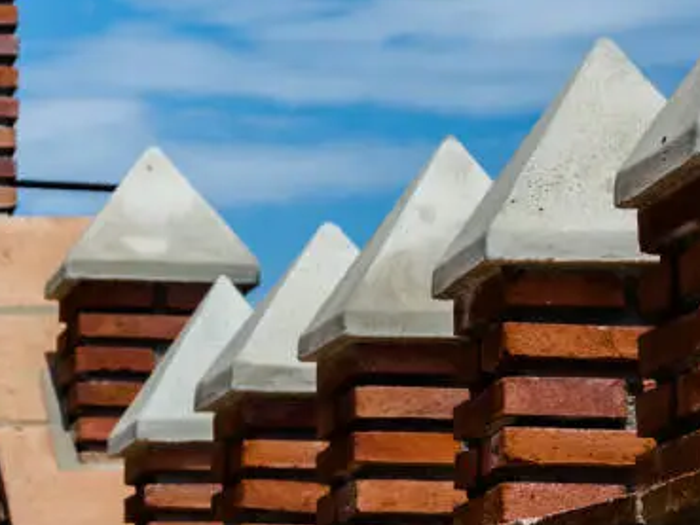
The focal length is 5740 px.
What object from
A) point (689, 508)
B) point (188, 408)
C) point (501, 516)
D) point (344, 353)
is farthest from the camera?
point (188, 408)

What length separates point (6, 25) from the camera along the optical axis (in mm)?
20501

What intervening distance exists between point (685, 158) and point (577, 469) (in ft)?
4.67

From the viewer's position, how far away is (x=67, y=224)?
63.6ft

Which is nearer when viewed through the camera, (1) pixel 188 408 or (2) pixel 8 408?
(1) pixel 188 408

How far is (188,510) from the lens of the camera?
1521cm

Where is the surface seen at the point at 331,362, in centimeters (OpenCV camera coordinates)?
(-4, 21, 1220)

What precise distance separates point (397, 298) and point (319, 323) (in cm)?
31

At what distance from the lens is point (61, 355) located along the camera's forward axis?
17.9 m

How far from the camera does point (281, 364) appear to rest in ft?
43.5

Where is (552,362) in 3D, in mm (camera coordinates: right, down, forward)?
(362, 179, 10241)

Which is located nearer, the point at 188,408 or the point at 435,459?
the point at 435,459

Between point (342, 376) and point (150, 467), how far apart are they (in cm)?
334

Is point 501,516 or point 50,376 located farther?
point 50,376

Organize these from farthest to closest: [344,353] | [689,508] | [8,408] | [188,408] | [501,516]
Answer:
[8,408], [188,408], [344,353], [501,516], [689,508]

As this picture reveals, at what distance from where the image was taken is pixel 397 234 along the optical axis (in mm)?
11818

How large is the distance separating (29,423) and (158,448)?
8.51ft

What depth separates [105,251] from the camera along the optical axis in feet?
55.6

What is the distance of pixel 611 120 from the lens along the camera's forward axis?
10611 mm

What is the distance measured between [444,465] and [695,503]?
12.6 ft

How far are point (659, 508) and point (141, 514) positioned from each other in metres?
7.22

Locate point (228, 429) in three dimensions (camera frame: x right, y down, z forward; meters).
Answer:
(-0.29, 0.40, 13.73)

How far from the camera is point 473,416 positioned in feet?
34.8
